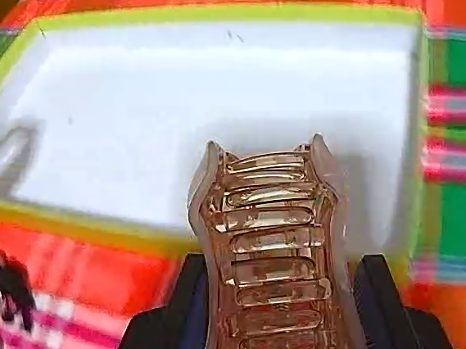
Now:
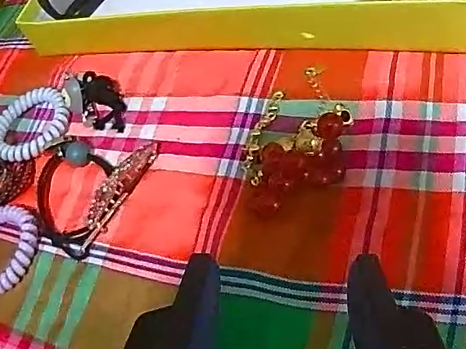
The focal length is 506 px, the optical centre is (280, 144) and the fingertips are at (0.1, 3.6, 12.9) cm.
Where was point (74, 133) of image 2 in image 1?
out of view
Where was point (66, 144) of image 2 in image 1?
out of view
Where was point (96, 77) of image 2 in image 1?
[5, 261]
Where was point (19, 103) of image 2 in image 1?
out of view
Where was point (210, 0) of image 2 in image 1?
[124, 181]
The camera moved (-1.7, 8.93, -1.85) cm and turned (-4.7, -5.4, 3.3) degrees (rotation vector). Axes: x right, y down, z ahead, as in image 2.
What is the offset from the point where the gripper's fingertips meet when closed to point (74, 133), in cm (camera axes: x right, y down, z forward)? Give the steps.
Same point in image 1: out of view, so can't triangulate
Estimated depth ≈ 26.7 cm
Right of the camera ≈ -11.6 cm
Down from the camera ≈ -0.6 cm
From the fingertips = (right, down, depth) - fingertips = (-11.6, -0.6, 26.7) - (0.1, 3.6, 12.9) = (-11.7, -4.2, 13.8) cm
Between the fingers? no
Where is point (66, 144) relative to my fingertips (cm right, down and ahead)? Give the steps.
Same point in image 1: out of view, so can't triangulate
Estimated depth ≈ 24.4 cm
Right of the camera ≈ -11.0 cm
Down from the camera ≈ 0.0 cm
From the fingertips = (right, down, depth) - fingertips = (-11.0, 0.0, 24.4) - (0.1, 3.6, 12.9) = (-11.1, -3.6, 11.5) cm
Between the fingers? no
